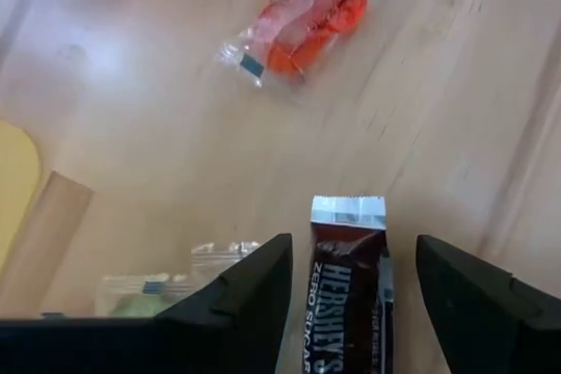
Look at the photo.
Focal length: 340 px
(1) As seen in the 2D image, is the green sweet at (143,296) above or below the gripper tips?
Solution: Below
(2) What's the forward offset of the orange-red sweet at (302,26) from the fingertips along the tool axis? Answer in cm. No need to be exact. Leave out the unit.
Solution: 4
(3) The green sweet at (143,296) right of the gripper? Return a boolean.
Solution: False
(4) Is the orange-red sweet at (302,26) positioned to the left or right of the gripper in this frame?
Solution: left
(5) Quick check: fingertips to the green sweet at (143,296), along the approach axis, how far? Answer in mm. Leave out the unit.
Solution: 9
